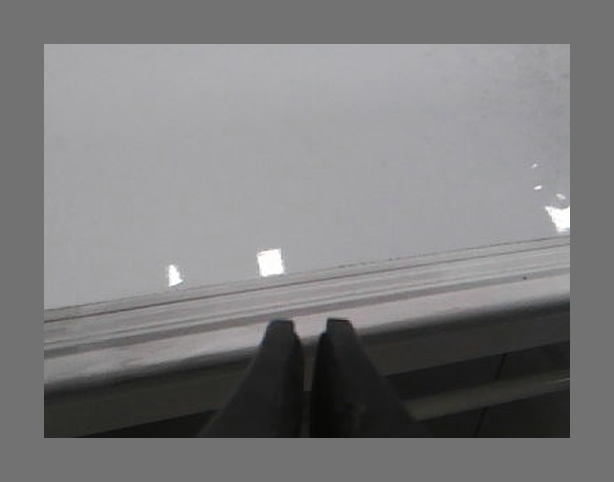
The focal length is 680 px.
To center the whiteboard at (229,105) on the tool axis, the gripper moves 21 millimetres left and 26 millimetres up.
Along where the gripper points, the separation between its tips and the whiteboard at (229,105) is 78 millimetres.
